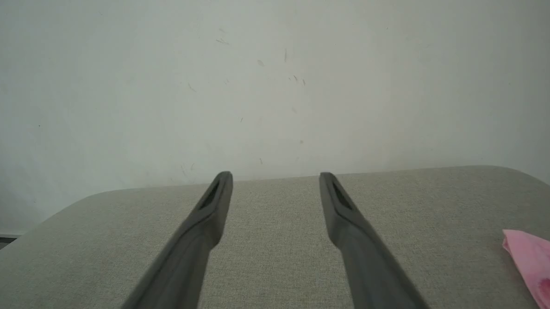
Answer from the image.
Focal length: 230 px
The camera depth at point (x=331, y=155) is 24.2 inches.
Of point (x=100, y=210) and point (x=434, y=268), nearest the camera position is point (x=434, y=268).
Of point (x=380, y=257) and point (x=504, y=184), the shallower in depth is point (x=380, y=257).
Measured from the camera, point (x=344, y=18) is 18.7 inches away.
Point (x=295, y=221) appears at a camera distance of 13.8 inches.
